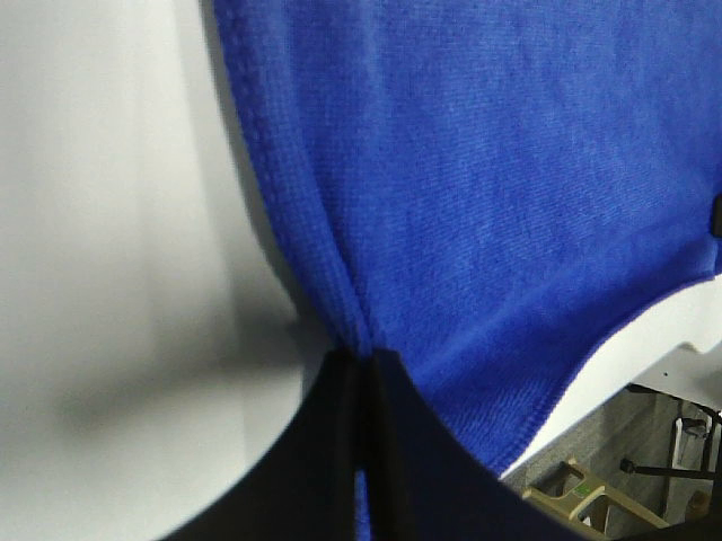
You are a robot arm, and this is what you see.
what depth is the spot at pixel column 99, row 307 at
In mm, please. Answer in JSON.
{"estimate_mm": 101}
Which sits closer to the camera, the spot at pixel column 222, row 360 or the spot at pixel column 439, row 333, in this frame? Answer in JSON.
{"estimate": "spot at pixel column 222, row 360"}
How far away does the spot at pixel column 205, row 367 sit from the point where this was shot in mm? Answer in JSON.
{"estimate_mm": 119}
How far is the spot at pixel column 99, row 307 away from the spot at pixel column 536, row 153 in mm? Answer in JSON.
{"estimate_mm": 138}
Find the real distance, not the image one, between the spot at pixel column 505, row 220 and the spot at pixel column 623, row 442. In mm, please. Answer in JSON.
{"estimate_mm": 2044}
